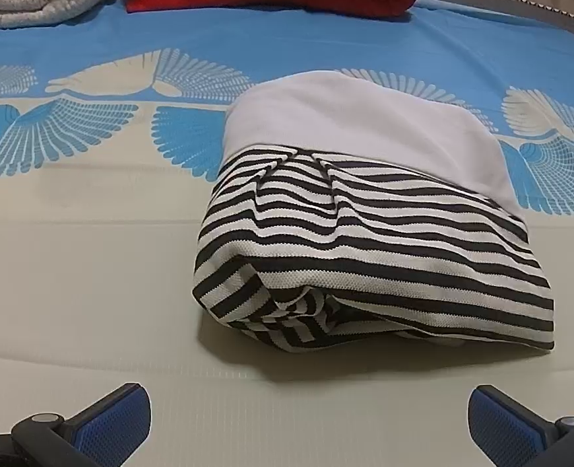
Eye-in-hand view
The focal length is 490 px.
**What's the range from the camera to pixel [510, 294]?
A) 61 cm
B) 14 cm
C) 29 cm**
C)

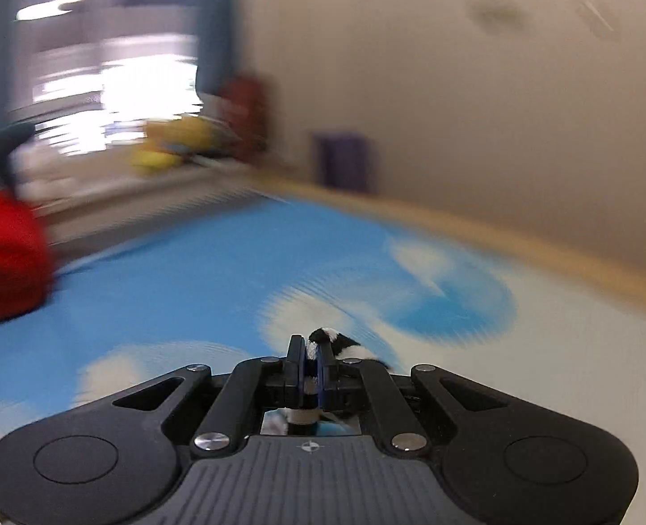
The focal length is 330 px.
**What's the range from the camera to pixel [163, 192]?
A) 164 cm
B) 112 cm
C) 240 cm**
B)

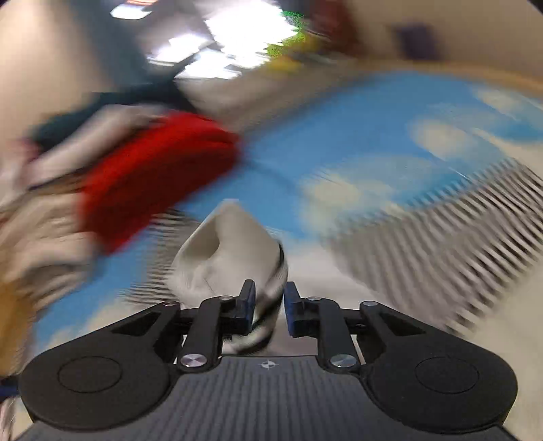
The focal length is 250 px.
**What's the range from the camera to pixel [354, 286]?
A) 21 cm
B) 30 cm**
B)

